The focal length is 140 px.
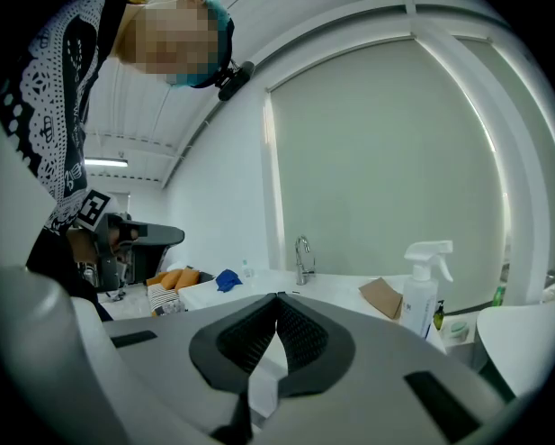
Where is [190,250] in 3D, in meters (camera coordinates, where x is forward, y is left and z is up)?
(1.824, 1.337, -0.427)

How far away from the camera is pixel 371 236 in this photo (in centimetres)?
67.0

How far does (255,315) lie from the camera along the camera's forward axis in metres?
0.075

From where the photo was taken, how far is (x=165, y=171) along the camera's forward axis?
9.797 feet

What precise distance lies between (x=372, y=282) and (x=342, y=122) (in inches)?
38.71

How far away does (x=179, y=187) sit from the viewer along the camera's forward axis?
2331 millimetres

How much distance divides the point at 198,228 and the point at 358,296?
181.9cm

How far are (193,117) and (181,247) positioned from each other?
2231mm

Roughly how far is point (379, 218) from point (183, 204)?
269.8cm

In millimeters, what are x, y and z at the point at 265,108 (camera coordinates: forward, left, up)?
(1096, 114, 1117)

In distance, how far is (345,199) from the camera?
0.758m

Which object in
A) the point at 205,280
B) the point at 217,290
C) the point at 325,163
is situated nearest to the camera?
the point at 217,290

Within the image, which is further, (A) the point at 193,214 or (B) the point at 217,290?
(A) the point at 193,214

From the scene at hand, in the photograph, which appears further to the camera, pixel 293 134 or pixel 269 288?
pixel 293 134

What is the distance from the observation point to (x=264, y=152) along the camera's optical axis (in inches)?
38.97

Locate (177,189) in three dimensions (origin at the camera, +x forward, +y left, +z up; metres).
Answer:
(2.408, 2.087, 0.700)

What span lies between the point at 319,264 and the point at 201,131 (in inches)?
99.50

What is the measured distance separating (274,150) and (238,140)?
15.39 inches

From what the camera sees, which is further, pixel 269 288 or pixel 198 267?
pixel 198 267

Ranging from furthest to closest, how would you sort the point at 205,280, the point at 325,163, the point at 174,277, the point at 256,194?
the point at 174,277 > the point at 205,280 > the point at 256,194 > the point at 325,163

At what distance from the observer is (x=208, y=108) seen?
1.430m

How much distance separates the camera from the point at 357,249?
0.711 m

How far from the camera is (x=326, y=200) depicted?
832 mm
